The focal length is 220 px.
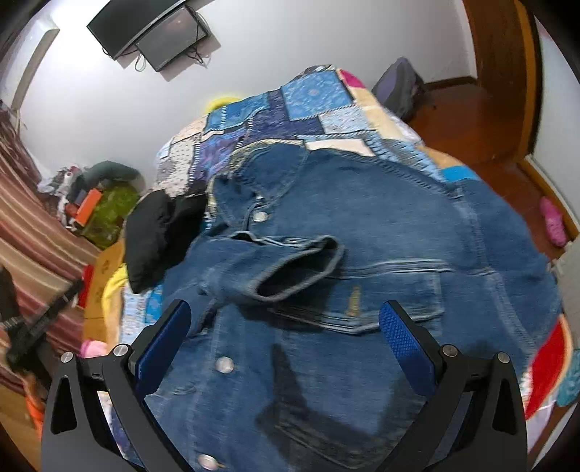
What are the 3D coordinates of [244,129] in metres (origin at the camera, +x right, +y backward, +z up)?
(-0.112, -0.591, 0.329)

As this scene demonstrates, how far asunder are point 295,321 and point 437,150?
1.211 m

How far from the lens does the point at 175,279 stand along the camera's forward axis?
0.378 metres

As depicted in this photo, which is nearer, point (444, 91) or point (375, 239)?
point (375, 239)

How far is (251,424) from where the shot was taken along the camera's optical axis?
0.121m

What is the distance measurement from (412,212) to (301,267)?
0.434ft

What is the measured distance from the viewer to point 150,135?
1271mm

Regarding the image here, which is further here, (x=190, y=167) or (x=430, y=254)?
(x=190, y=167)

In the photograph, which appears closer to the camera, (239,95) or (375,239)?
(375,239)

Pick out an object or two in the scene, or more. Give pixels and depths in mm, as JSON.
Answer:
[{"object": "patchwork bedspread", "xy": [312, 105], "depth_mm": 570}, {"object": "blue denim jacket", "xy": [363, 254], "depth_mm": 186}]

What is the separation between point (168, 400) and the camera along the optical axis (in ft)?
0.570

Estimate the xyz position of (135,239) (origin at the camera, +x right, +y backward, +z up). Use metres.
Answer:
(-0.373, -0.474, 0.005)

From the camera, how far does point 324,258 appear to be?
17.6 centimetres

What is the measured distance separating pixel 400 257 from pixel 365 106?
21.59 inches

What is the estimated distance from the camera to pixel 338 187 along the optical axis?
255mm

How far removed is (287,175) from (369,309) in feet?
0.678

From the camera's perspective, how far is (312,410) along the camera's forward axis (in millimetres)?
115

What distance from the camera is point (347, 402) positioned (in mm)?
112
